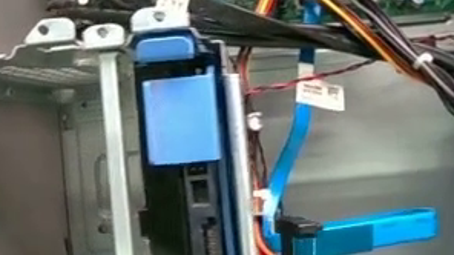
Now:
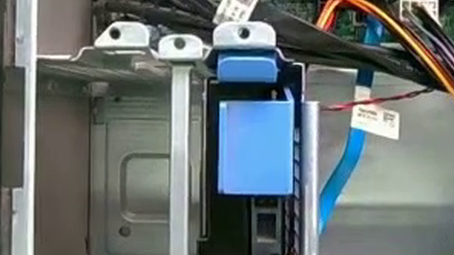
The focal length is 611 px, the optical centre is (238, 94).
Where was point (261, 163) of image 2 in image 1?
[186, 134]
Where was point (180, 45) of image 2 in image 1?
[103, 34]
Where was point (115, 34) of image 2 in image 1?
[44, 30]
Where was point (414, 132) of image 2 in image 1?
[367, 105]
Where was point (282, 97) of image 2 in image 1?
[203, 72]
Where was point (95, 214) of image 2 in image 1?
[74, 215]
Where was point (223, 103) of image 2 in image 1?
[146, 83]
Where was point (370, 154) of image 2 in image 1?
[328, 130]
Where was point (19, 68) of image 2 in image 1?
out of view
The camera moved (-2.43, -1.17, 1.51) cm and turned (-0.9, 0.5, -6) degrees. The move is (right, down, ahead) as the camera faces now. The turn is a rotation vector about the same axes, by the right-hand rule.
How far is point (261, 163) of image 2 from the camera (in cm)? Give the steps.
In image 1: (186, 134)
Lens distortion: small
Without the rotation = (186, 134) rotated by (0.9, -0.5, 6) degrees = (177, 118)
Shift in x = 177 - 261 = -84 px
Pixels from centre = 177 - 238 = -61 px
Depth = (focal length · move right - pixels from centre · move ahead) / shift = (611 · (-2.43) - (-61) · 1.51) / (-84) = (-1484.73 - (-92.11)) / (-84) = -1392.62 / (-84) = 16.6 cm
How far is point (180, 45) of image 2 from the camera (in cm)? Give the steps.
In image 1: (103, 34)
Lens distortion: small
Without the rotation = (103, 34) rotated by (0.9, -0.5, 6) degrees = (105, 10)
Shift in x = 105 - 180 = -75 px
Pixels from centre = 105 - 238 = -133 px
Depth = (focal length · move right - pixels from centre · move ahead) / shift = (611 · (-2.43) - (-133) · 1.51) / (-75) = (-1484.73 - (-200.83)) / (-75) = -1283.9 / (-75) = 17.1 cm
